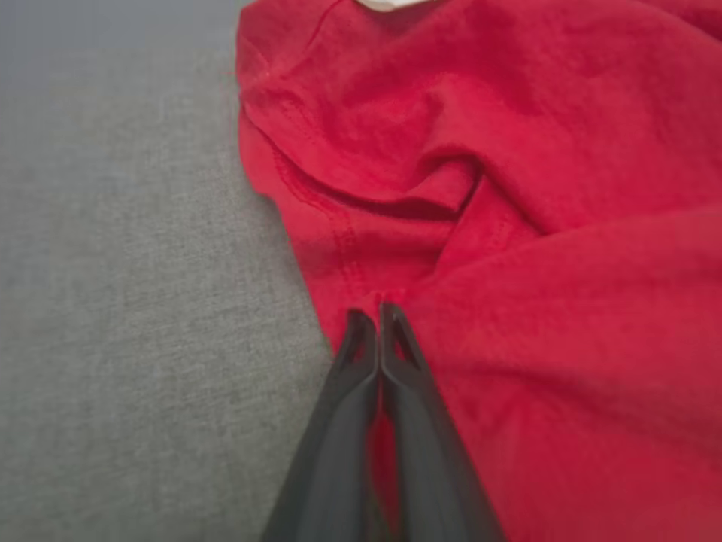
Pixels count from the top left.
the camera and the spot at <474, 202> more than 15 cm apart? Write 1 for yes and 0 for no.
0
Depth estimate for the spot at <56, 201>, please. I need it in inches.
Somewhere near 5.2 in.
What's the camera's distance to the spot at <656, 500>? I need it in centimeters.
Its depth is about 8.0 cm.
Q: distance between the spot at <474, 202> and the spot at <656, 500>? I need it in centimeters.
It comes to 9.0 cm.
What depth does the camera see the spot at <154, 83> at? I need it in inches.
It's about 6.7 in away.
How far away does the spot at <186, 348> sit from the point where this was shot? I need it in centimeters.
It's 10.5 cm away.
